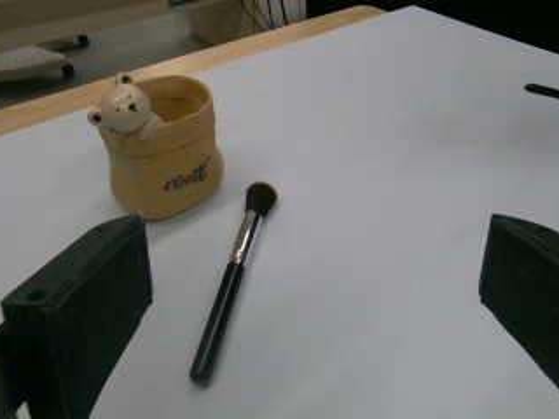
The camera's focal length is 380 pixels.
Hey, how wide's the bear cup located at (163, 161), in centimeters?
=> 7.4 cm
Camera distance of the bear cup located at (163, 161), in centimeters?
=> 24.8 cm
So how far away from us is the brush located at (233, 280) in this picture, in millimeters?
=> 234 mm
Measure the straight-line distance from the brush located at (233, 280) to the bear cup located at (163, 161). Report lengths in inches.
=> 3.5 in
